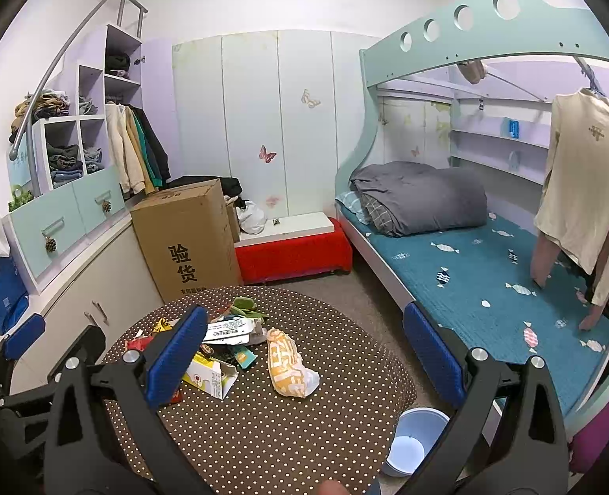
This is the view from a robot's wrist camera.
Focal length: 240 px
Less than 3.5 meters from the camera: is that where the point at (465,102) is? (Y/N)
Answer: Y
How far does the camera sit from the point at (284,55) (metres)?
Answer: 1.3 meters
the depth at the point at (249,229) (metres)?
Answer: 1.6 meters
